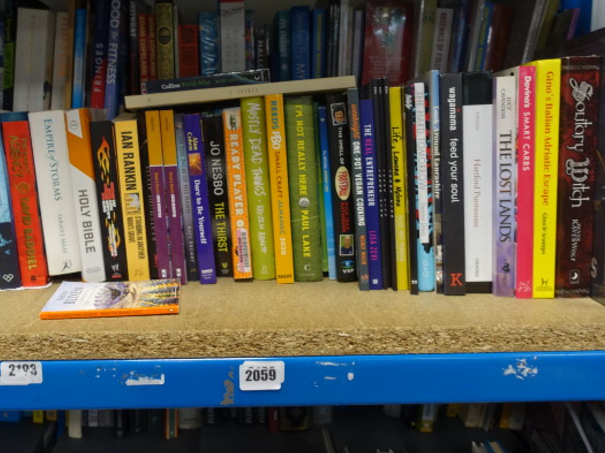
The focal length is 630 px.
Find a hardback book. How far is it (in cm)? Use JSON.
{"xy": [577, 173], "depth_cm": 65.7}
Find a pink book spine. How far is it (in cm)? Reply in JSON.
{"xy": [526, 181], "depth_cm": 66.1}
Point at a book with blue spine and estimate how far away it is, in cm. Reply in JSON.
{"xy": [371, 194], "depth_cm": 69.7}
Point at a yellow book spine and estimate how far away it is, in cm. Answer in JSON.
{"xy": [547, 176], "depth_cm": 65.9}
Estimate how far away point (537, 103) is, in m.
0.652
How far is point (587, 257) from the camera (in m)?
0.666
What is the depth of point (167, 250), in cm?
73.2
